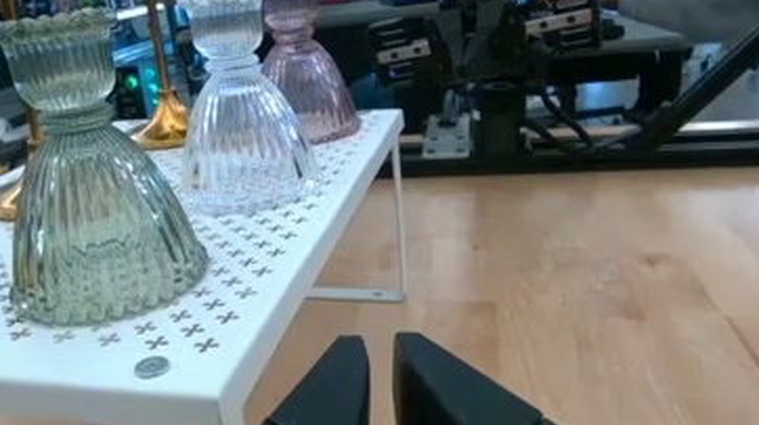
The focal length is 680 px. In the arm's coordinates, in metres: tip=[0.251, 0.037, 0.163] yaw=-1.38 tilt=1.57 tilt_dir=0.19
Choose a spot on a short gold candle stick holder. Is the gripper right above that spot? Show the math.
Short gold candle stick holder: at (160, 128)
Spot straight below the gripper: below the image
Offset right in the image ≈ -0.106 m
Offset up in the image ≈ 0.323 m
Image right, in the arm's axes = (cos(yaw), sin(yaw)) = (cos(-1.38), sin(-1.38)) = (0.190, -0.982)
Image up, in the arm's axes = (-sin(yaw), cos(yaw)) = (0.982, 0.190)
Move = offset right × image right + offset up × image up = -0.106 × (0.190, -0.982) + 0.323 × (0.982, 0.190) = (0.297, 0.165) m
New position = tip + move = (0.251, 0.037) + (0.297, 0.165) = (0.548, 0.202) m
Distance to move = √(0.297² + 0.165²) = 0.340 m
Lined up (within 0.02 m)? 0.340 ≥ 0.02, so no
